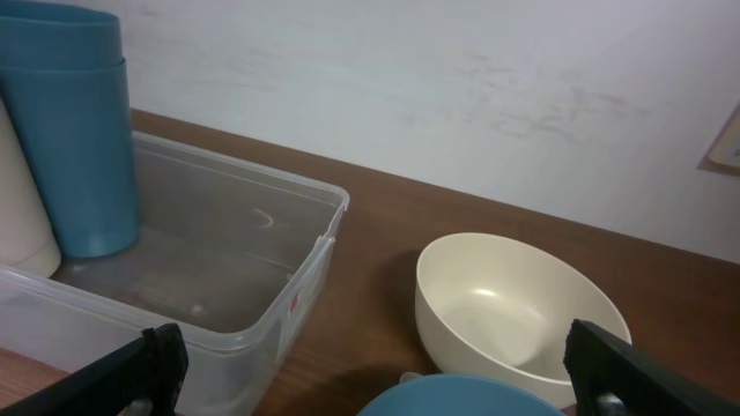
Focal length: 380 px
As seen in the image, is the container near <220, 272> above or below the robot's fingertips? Above
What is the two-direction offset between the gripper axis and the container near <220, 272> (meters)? 0.141 m to the left and 0.134 m down
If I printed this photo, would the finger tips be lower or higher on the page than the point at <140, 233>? Lower
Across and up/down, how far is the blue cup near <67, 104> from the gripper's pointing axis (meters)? 0.213 m to the left and 0.028 m up
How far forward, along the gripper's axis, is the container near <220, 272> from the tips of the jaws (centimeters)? About 22.6 cm
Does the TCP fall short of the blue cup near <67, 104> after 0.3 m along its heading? No
